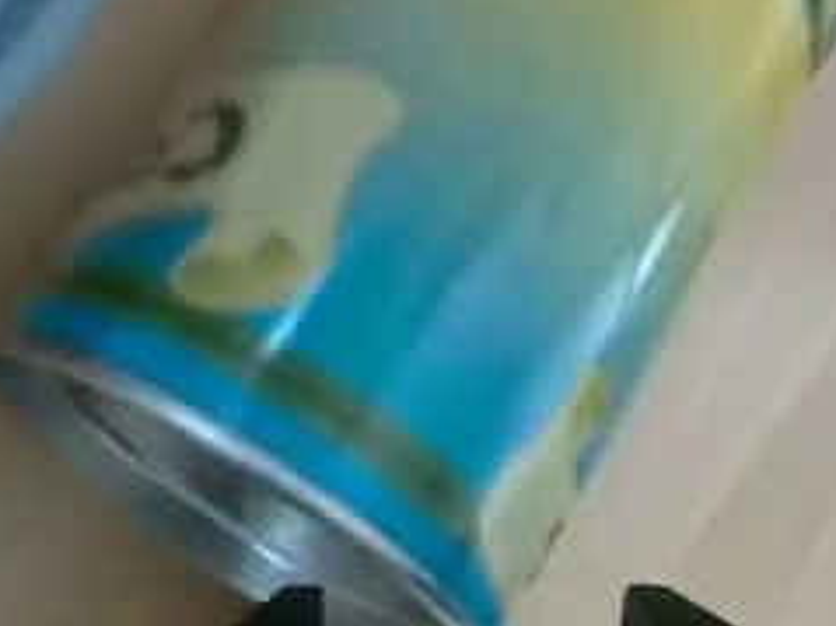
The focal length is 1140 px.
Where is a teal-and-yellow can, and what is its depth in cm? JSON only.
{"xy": [341, 326], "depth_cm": 10.4}
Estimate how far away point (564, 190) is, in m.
0.114
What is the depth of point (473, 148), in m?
0.111
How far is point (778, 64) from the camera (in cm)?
13.6
